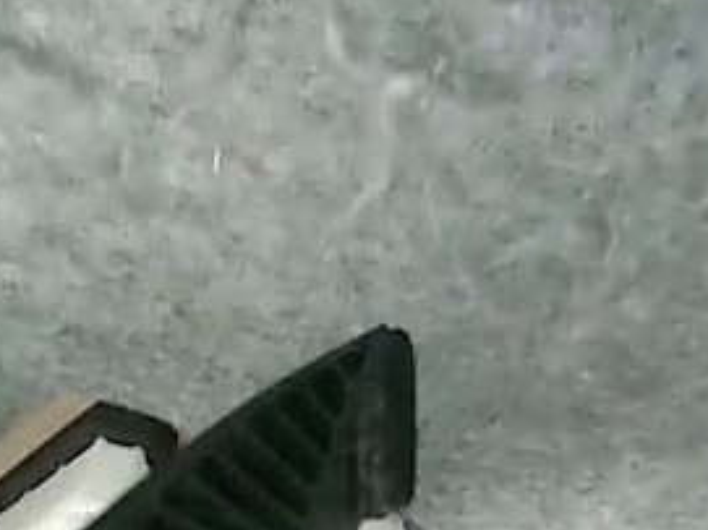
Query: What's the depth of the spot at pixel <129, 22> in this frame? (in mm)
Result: ~182 mm
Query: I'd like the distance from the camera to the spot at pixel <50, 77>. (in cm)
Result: ~19.3 cm
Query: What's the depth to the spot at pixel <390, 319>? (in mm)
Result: ~214 mm
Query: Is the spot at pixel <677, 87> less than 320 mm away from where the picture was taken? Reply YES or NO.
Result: YES
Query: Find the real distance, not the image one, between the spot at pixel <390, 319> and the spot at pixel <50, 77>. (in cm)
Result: ~7.0 cm
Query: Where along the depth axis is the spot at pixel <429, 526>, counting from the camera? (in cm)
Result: ~25.3 cm
